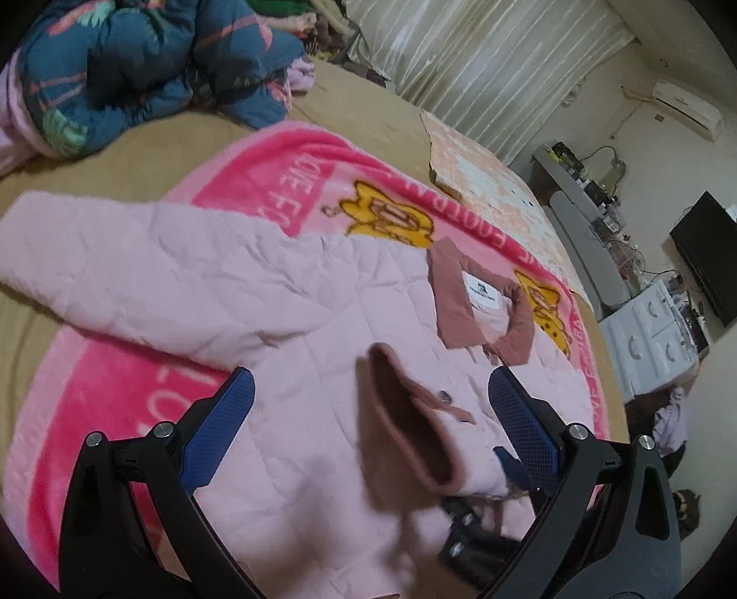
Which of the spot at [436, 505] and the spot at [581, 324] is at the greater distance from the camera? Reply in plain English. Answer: Out of the spot at [436, 505] and the spot at [581, 324], the one further from the camera is the spot at [581, 324].
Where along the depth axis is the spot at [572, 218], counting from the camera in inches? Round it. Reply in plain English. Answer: Seen from the camera, the spot at [572, 218] lies at a depth of 67 in.
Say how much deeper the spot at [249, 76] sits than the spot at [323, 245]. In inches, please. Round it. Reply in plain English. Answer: The range offset of the spot at [249, 76] beyond the spot at [323, 245] is 3 in.
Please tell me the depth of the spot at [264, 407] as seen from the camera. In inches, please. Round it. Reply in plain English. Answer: The camera is separated from the spot at [264, 407] by 8 in.
